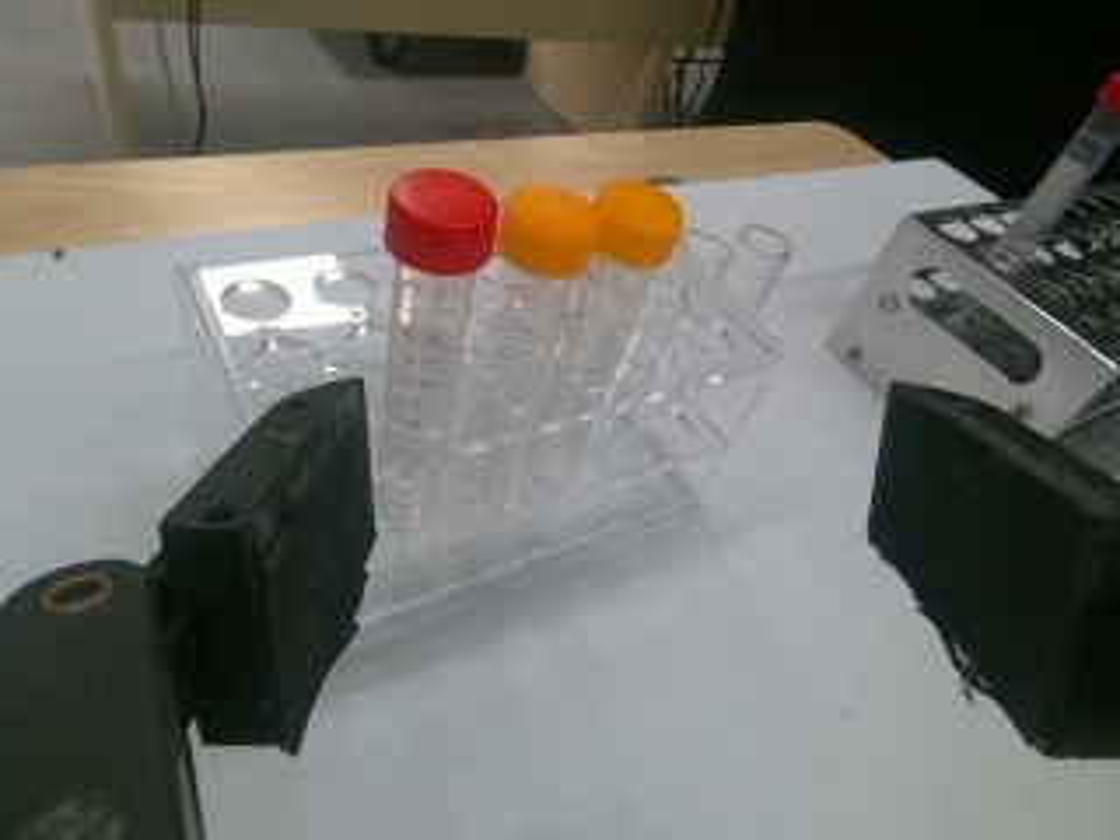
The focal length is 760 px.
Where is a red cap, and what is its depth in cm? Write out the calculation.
Pixel: (439, 201)
Opposite edges: (386, 222), (495, 222)
Apparent size = 495 - 386 = 109 px
True size ≈ 2.0 cm
Distance = focal length · true size / apparent size = 760 · 2.0 / 109 = 13.9 cm
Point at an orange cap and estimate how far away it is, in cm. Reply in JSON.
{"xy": [547, 218], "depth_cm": 15.5}
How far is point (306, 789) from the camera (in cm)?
18.2
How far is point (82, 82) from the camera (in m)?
1.752
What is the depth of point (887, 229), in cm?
48.2
